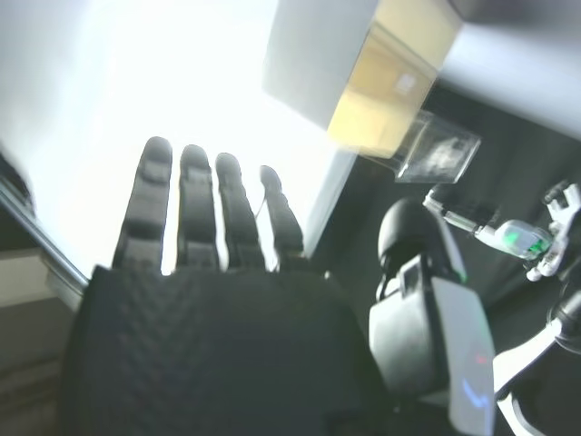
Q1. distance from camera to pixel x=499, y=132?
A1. 79 cm

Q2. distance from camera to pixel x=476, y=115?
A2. 83 cm

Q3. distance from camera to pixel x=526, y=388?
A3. 52 cm

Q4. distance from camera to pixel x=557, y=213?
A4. 49 cm

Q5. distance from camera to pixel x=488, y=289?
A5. 89 cm

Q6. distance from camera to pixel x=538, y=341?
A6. 52 cm

